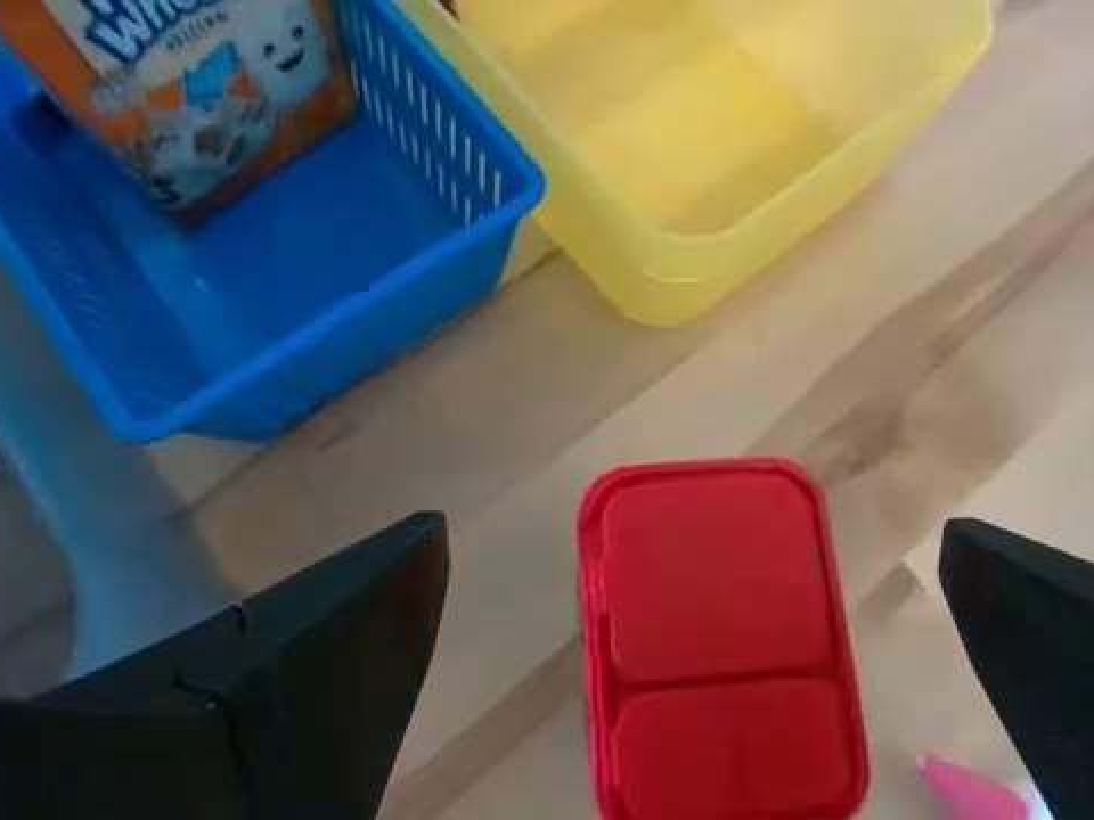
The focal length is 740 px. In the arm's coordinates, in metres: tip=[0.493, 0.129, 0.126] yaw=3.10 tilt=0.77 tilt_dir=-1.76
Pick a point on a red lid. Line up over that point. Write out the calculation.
Red lid: pixel (728, 741)
Going straight down, the gripper lands at: (673, 574)
Offset right in the image ≈ 0.009 m
Offset up in the image ≈ -0.027 m
Image right, in the arm's axes = (cos(yaw), sin(yaw)) = (cos(3.10), sin(3.10)) = (-0.999, 0.042)
Image up, in the arm's axes = (-sin(yaw), cos(yaw)) = (-0.042, -0.999)
Move = offset right × image right + offset up × image up = 0.009 × (-0.999, 0.042) + (-0.027) × (-0.042, -0.999) = (-0.008, 0.027) m
New position = tip + move = (0.493, 0.129) + (-0.008, 0.027) = (0.485, 0.156) m
Length of the move = √((-0.008)² + 0.027²) = 0.028 m
Lined up to begin with (within 0.02 m)? 0.028 ≥ 0.02, so no
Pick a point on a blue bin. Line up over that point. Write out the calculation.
Blue bin: pixel (217, 322)
Going straight down, the gripper lands at: (673, 574)
Offset right in the image ≈ -0.124 m
Offset up in the image ≈ 0.089 m
Image right, in the arm's axes = (cos(yaw), sin(yaw)) = (cos(3.10), sin(3.10)) = (-0.999, 0.042)
Image up, in the arm's axes = (-sin(yaw), cos(yaw)) = (-0.042, -0.999)
Move = offset right × image right + offset up × image up = -0.124 × (-0.999, 0.042) + 0.089 × (-0.042, -0.999) = (0.120, -0.094) m
New position = tip + move = (0.493, 0.129) + (0.120, -0.094) = (0.613, 0.035) m
Length of the move = √(0.120² + (-0.094)²) = 0.152 m
Lined up to begin with (within 0.02 m)? 0.152 ≥ 0.02, so no
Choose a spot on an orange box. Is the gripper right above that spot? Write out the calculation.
Orange box: pixel (201, 80)
Going straight down, the gripper lands at: (673, 574)
Offset right in the image ≈ -0.120 m
Offset up in the image ≈ 0.134 m
Image right, in the arm's axes = (cos(yaw), sin(yaw)) = (cos(3.10), sin(3.10)) = (-0.999, 0.042)
Image up, in the arm's axes = (-sin(yaw), cos(yaw)) = (-0.042, -0.999)
Move = offset right × image right + offset up × image up = -0.120 × (-0.999, 0.042) + 0.134 × (-0.042, -0.999) = (0.114, -0.139) m
New position = tip + move = (0.493, 0.129) + (0.114, -0.139) = (0.607, -0.010) m
Length of the move = √(0.114² + (-0.139)²) = 0.180 m
Lined up (within 0.02 m)? 0.180 ≥ 0.02, so no
